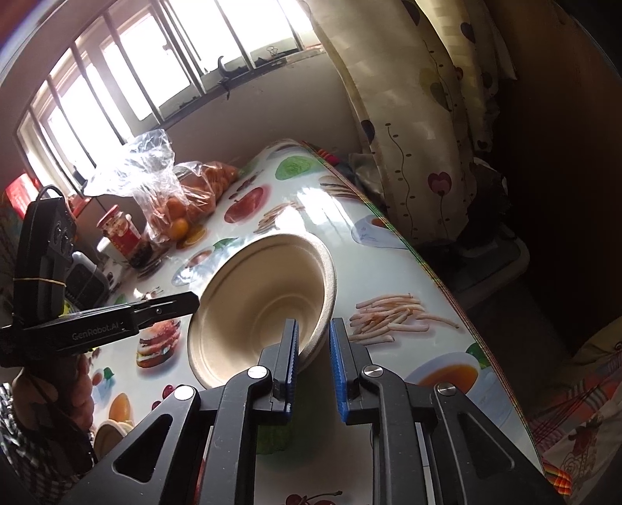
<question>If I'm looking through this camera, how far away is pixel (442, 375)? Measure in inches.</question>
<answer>Looks like 4.7 inches.</answer>
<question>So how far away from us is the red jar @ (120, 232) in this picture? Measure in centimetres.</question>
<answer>Roughly 36.1 centimetres from the viewpoint.</answer>
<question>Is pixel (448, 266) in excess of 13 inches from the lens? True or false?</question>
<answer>true</answer>
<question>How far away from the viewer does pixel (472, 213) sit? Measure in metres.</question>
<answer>0.410 metres, roughly.</answer>
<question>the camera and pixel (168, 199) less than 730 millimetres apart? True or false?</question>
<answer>true</answer>
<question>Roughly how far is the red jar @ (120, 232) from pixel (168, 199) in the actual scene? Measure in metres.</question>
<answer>About 0.126 metres, straight-line.</answer>
